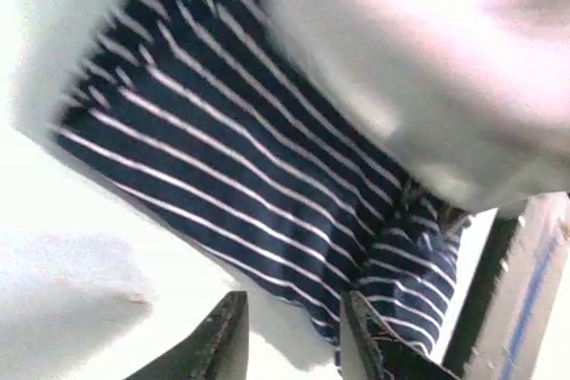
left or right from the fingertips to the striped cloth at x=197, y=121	left
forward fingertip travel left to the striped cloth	34 mm
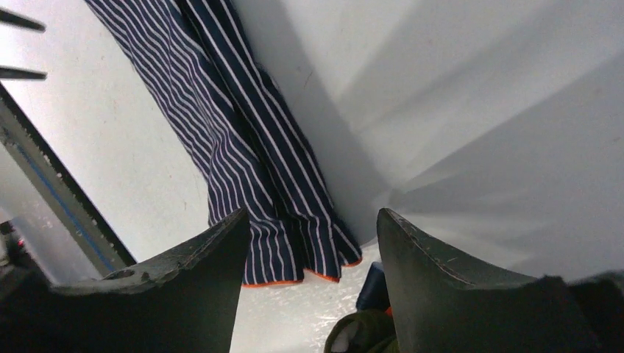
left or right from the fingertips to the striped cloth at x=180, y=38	left
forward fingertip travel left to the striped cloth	80 mm
